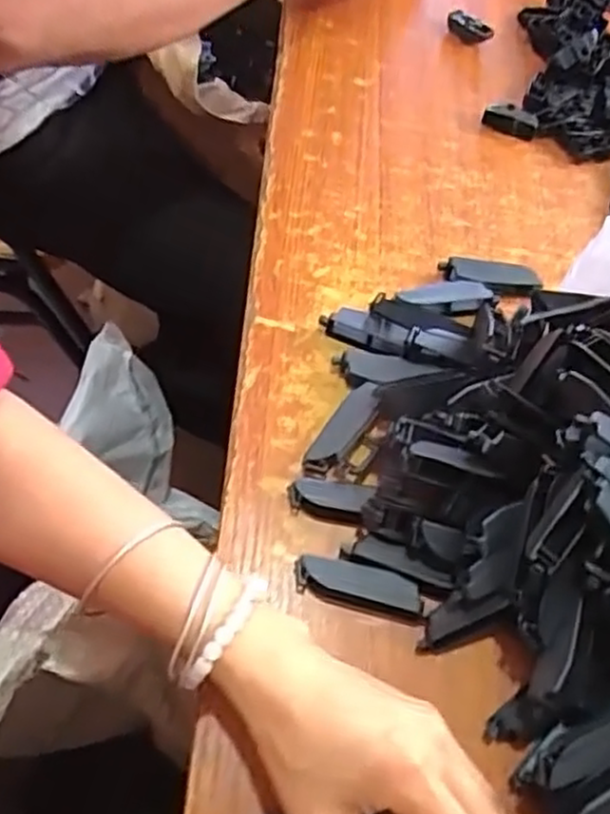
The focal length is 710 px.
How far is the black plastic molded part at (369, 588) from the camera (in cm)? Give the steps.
Edge pixels: (295, 566), (426, 604)
Actual span ≈ 7.4 cm
Apparent span = √((426 − 295)² + (604 − 566)²) = 136 px
Distance from the camera = focal length × actual span ÷ apparent span = 710 × 7.4 ÷ 136 = 38.6 cm
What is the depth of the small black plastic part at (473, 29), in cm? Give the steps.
Edge pixels: (447, 14), (490, 39)
Actual span ≈ 4.8 cm
Apparent span = √((490 − 447)² + (39 − 14)²) = 50 px
Distance from the camera = focal length × actual span ÷ apparent span = 710 × 4.8 ÷ 50 = 68.2 cm
